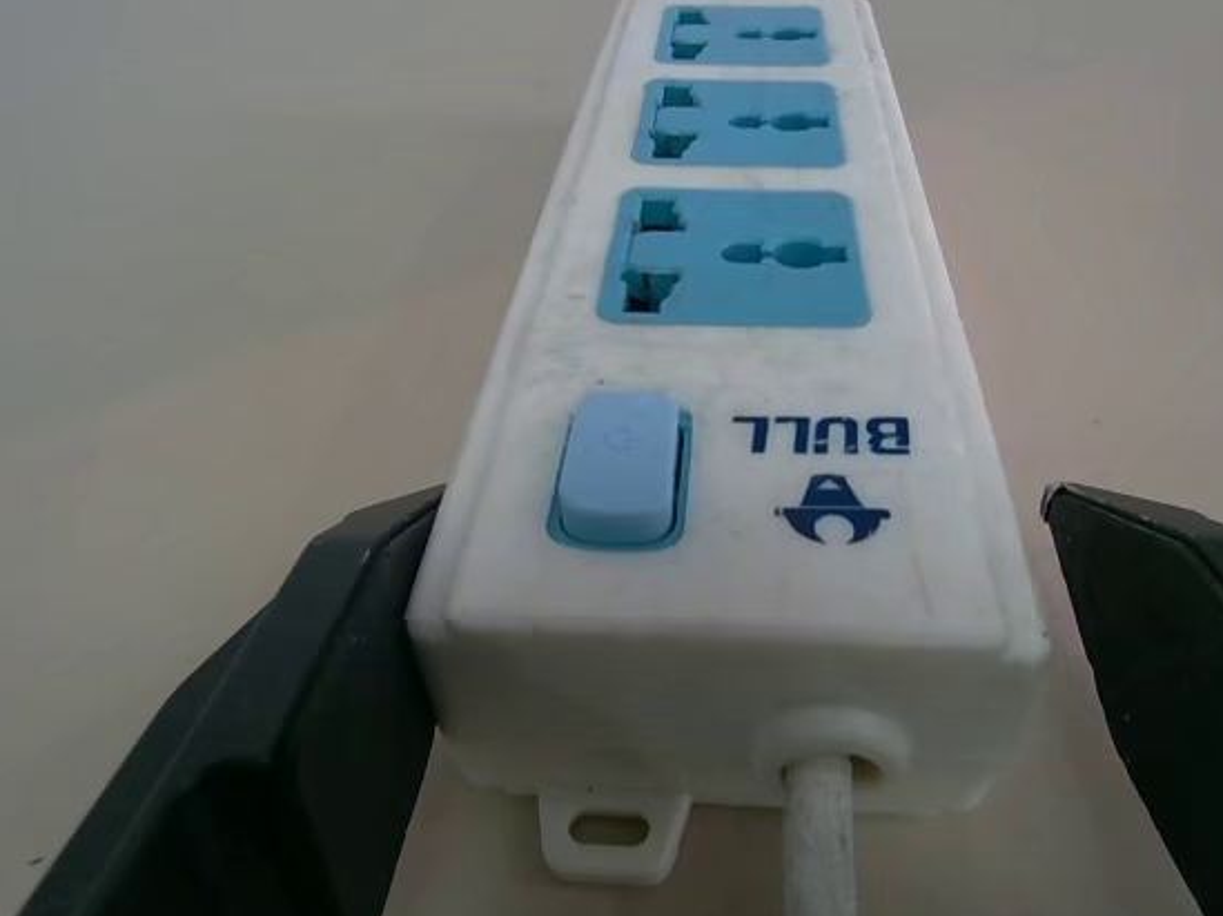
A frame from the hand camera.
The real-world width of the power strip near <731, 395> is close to 5.7 cm.
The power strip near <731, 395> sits 9.0 cm from the camera.
